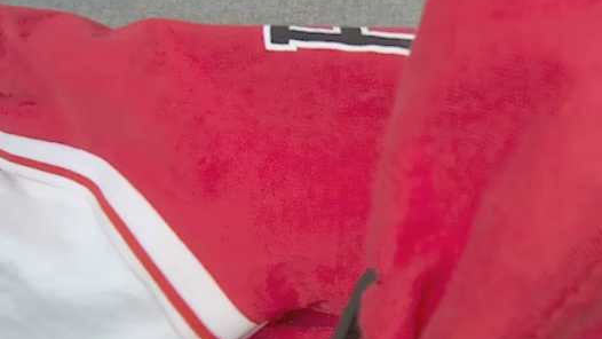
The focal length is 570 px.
Prompt: What's the camera depth reading for the point at (280, 189)? Roughly is fine. Tell me briefly.
Response: 18cm, roughly.

Prompt: What's the camera depth reading for the garment at (167, 132)? Roughly is fine. Tell me briefly.
Response: 20cm, roughly.

Prompt: What's the camera depth reading for the point at (247, 225)? Roughly is fine. Tell me briefly.
Response: 18cm, roughly.

Prompt: What's the camera depth reading for the point at (17, 115)? Roughly is fine. Tell me briefly.
Response: 24cm, roughly.

Prompt: What's the camera depth reading for the point at (294, 333)? Roughly is fine. Tell me briefly.
Response: 18cm, roughly.

Prompt: What's the camera depth reading for the point at (221, 166)? Roughly is fine. Tell me briefly.
Response: 19cm, roughly.

Prompt: What is the depth value of the point at (135, 252)? Roughly is fine. Tell me briefly.
Response: About 19cm.

